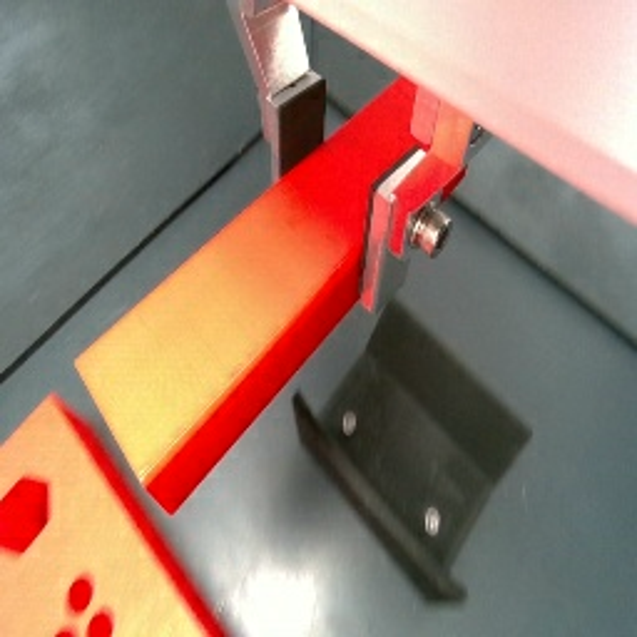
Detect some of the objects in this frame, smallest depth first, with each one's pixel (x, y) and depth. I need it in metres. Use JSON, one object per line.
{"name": "red board with holes", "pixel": [80, 556], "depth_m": 0.228}
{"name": "black metal bracket", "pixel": [409, 436], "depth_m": 0.288}

